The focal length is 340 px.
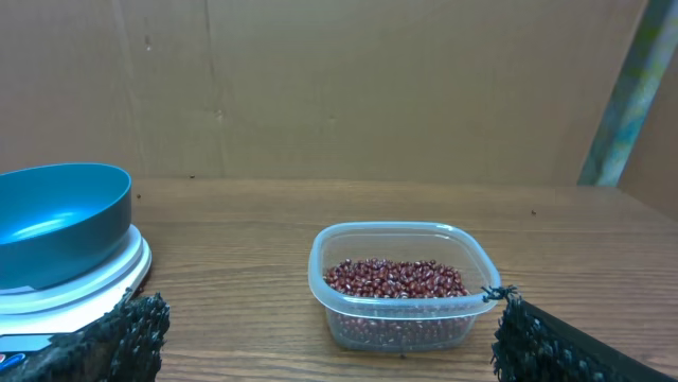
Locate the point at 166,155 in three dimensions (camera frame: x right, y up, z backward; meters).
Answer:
(-0.301, 0.060, -0.610)

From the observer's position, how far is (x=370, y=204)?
54.7cm

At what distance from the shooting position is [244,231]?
18.43 inches

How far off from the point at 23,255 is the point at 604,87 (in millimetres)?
777

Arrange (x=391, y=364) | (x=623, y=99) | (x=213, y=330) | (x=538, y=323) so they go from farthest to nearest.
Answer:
(x=623, y=99)
(x=213, y=330)
(x=391, y=364)
(x=538, y=323)

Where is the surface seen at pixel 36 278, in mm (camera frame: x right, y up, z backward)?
(-254, -76, -289)

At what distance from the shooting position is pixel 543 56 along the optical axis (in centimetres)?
53.9

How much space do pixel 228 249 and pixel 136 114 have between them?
324 millimetres

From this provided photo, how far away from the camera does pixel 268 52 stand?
538mm

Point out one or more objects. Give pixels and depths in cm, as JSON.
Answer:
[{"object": "beans", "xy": [394, 278], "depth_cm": 32.1}, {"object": "tub", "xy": [397, 239], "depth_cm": 35.4}, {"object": "bowl", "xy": [58, 216], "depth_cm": 39.4}, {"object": "cardboard wall", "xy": [339, 86], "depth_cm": 56.0}]

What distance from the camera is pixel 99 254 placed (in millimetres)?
319

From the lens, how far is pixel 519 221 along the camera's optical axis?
1.672 ft

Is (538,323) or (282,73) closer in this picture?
(538,323)

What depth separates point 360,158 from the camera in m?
0.614

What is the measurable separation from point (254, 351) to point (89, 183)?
280 mm

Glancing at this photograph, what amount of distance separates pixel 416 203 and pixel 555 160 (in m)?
0.280

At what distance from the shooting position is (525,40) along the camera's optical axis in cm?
52.9

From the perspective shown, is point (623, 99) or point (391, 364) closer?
point (391, 364)
